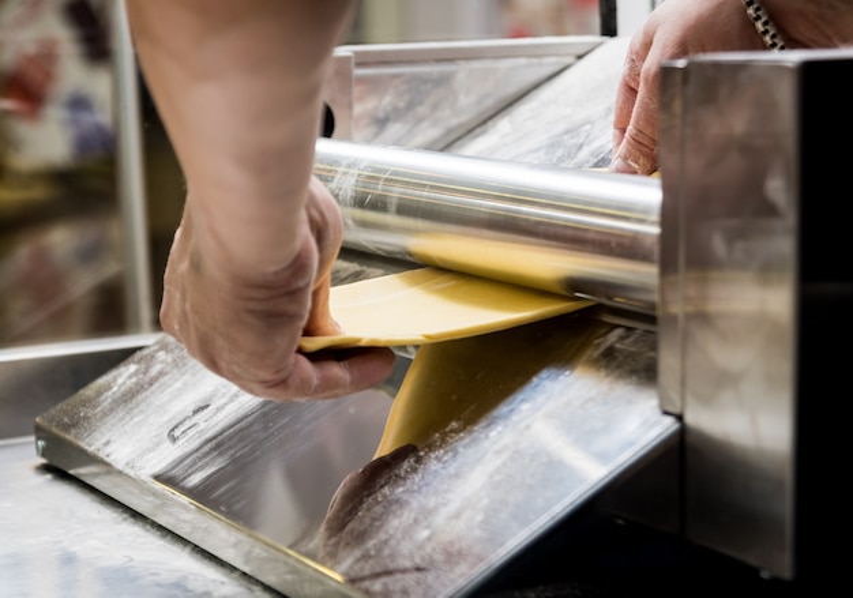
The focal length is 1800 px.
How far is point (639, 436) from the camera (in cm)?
89.6
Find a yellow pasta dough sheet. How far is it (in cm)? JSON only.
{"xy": [433, 308], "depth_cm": 103.7}
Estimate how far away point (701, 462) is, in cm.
88.8
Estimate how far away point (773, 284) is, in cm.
84.0
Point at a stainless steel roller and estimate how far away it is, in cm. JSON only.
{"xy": [500, 218], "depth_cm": 104.0}
